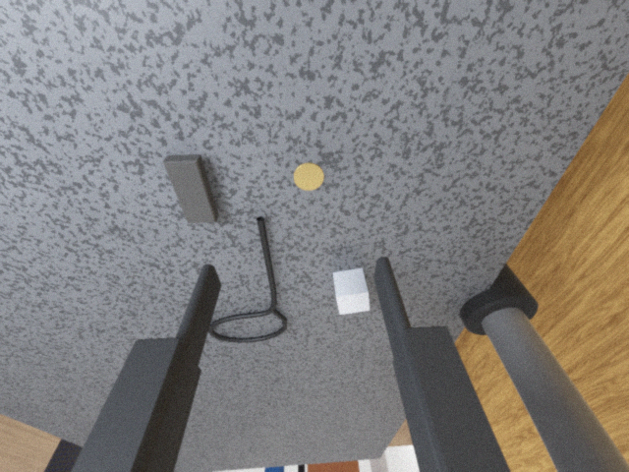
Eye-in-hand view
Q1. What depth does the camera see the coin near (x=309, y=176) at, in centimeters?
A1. Around 22.2 cm.

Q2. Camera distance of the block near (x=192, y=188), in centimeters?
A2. Its depth is about 21.2 cm.

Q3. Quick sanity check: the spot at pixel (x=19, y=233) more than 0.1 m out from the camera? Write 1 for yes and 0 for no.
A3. 1

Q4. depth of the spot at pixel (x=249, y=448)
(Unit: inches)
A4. The camera is 31.9 in from the spot at pixel (x=249, y=448).

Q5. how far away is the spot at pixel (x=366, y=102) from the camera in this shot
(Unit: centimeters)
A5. That's 18.9 cm.

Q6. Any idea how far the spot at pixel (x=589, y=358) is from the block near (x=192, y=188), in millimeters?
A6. Roughly 787 mm.

